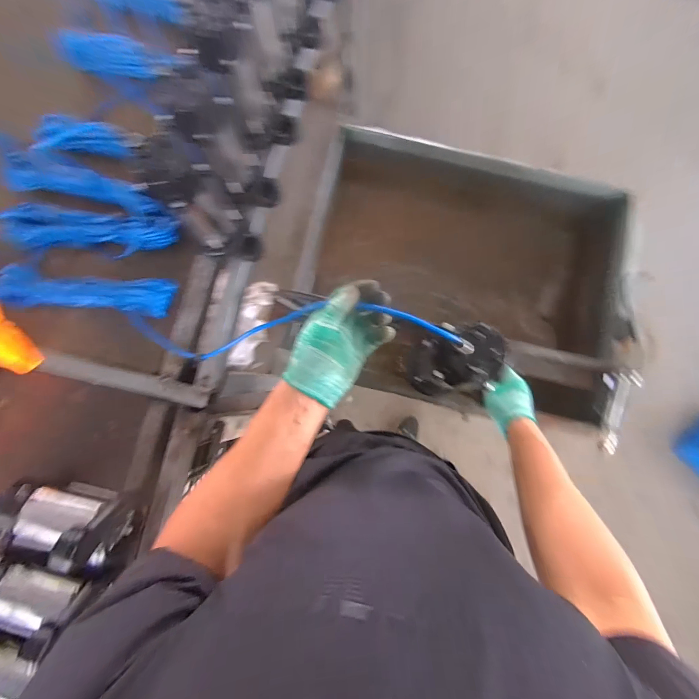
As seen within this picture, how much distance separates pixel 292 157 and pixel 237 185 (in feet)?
0.477

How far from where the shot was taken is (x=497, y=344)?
16.88 inches

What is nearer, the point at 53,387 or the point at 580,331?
the point at 53,387

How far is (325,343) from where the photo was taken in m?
0.341

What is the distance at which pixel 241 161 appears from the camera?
63.2 cm

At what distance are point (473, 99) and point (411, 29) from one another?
436mm

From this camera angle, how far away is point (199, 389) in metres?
0.640

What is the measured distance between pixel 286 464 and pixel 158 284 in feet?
1.681

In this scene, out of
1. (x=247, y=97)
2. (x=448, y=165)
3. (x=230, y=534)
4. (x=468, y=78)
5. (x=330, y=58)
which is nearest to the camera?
(x=230, y=534)

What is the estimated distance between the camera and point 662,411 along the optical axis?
4.372 ft

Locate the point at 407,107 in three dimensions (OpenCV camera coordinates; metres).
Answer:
(0.281, -1.175, 1.498)

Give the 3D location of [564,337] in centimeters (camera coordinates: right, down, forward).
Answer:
(55.8, -3.0, 80.2)

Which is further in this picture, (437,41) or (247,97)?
(437,41)

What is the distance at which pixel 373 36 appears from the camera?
1460mm

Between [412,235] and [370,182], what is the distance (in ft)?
0.554

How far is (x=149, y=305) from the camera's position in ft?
2.106

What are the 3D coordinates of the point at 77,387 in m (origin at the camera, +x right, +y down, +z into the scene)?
(-0.579, 0.080, 0.657)

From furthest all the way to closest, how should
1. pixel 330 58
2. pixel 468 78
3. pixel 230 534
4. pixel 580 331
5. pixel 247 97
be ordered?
1. pixel 468 78
2. pixel 330 58
3. pixel 580 331
4. pixel 247 97
5. pixel 230 534

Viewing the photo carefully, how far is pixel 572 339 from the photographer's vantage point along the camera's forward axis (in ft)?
2.595

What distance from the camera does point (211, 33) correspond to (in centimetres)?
52.1

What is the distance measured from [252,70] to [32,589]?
1040 mm

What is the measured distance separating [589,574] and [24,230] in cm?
108.6

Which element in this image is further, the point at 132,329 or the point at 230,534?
the point at 132,329
